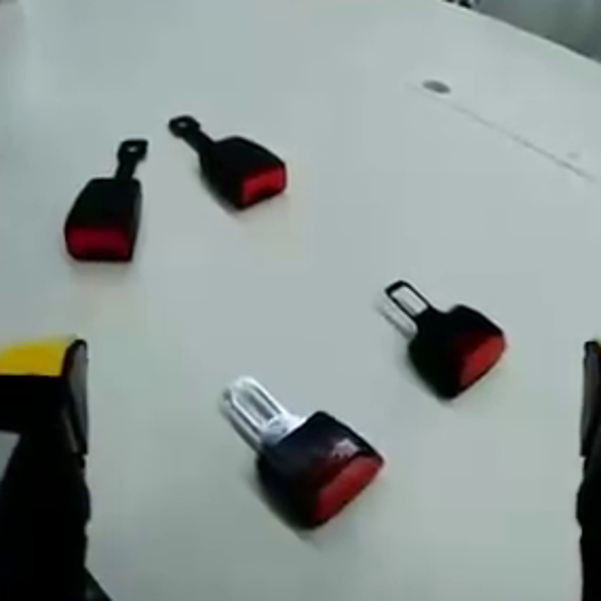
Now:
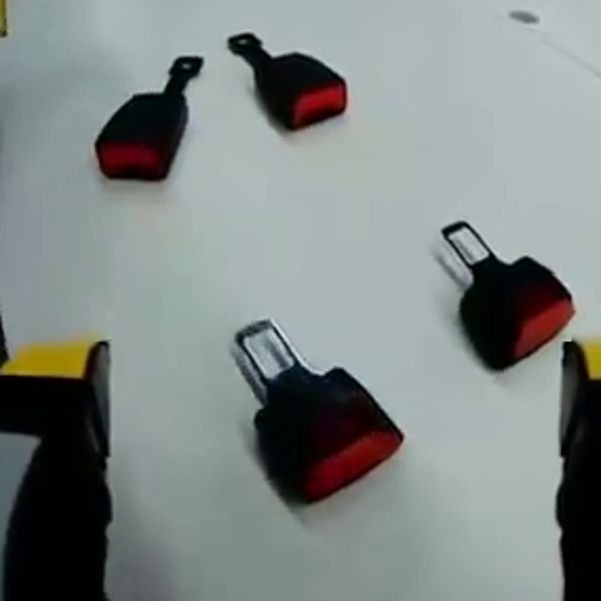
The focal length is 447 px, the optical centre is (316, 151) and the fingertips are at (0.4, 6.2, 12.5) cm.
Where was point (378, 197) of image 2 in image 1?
[323, 265]
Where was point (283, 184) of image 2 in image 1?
[237, 261]
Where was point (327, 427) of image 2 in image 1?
[320, 460]
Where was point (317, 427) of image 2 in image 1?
[311, 462]
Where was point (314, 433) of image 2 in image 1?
[309, 468]
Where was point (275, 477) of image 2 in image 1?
[279, 509]
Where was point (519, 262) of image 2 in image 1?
[455, 310]
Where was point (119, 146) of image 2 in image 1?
[86, 230]
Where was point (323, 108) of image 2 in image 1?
[267, 188]
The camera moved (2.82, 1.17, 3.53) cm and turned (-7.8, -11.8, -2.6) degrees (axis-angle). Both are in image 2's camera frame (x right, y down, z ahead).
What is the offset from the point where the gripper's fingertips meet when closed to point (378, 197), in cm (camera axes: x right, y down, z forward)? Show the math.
Match in image 1: (323, 265)
Lens distortion: small
Without the rotation = (323, 265) rotated by (7.8, 11.8, 2.6) degrees = (412, 206)
Disparity in x = 412 − 378 = 34 px
Pixels from centre = 412 − 316 = 96 px
Depth = (focal length × move right − pixels from centre × move ahead) / disparity = (447 × 2.82 − 96 × 3.53) / 34 = (1260.54 − 338.88) / 34 = 921.66 / 34 = 27.1 cm
Right of the camera = (x − centre x) × depth / focal length = (378 − 316) × 27.1 / 447 = 3.8 cm
Down from the camera = (y − centre y) × depth / focal length = (197 − 151) × 27.1 / 447 = 2.8 cm
From the fingertips = (right, down, depth) − fingertips = (3.8, 2.8, 27.1) − (0.4, 6.2, 12.5) = (3.4, -3.4, 14.6) cm
Between the fingers? no
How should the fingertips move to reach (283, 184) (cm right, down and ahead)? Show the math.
Match in image 1: (237, 261)
Lens distortion: small
Without the rotation = (237, 261) rotated by (7.8, 11.8, 2.6) degrees = (327, 195)
Disparity in x = 327 − 283 = 44 px
Pixels from centre = 327 − 316 = 11 px
Depth = (focal length × move right − pixels from centre × move ahead) / disparity = (447 × 2.82 − 11 × 3.53) / 44 = (1260.54 − 38.83) / 44 = 1221.71 / 44 = 27.8 cm
Right of the camera = (x − centre x) × depth / focal length = (283 − 316) × 27.8 / 447 = -2.1 cm
Down from the camera = (y − centre y) × depth / focal length = (184 − 151) × 27.8 / 447 = 2.1 cm
From the fingertips = (right, down, depth) − fingertips = (-2.1, 2.1, 27.8) − (0.4, 6.2, 12.5) = (-2.5, -4.1, 15.3) cm
Between the fingers? no
